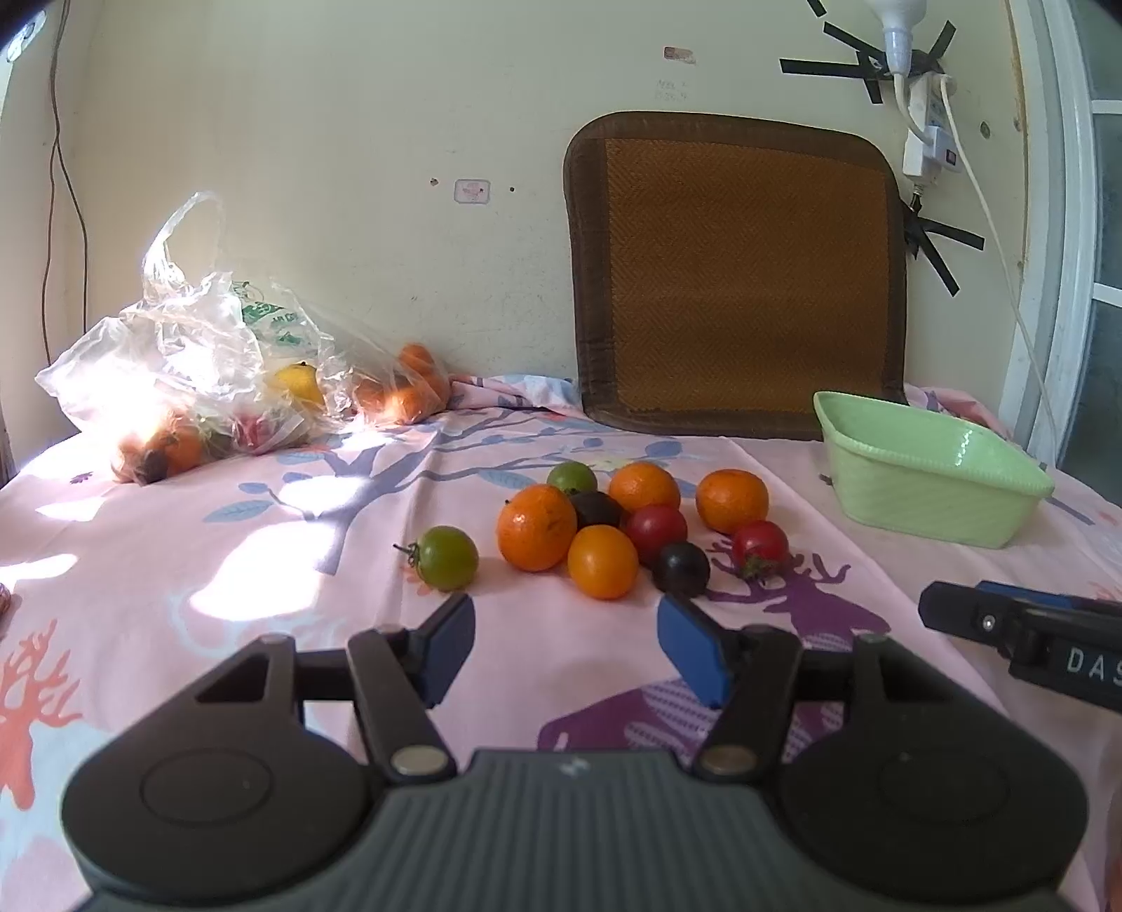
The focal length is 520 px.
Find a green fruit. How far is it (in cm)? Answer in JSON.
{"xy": [446, 558], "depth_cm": 21.0}
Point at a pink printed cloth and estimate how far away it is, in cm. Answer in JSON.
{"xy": [138, 587], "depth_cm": 18.5}
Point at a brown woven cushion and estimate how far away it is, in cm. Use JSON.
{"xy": [738, 255], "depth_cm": 46.8}
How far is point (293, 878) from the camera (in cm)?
3.5
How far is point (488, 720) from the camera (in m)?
0.155
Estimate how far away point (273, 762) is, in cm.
5.1
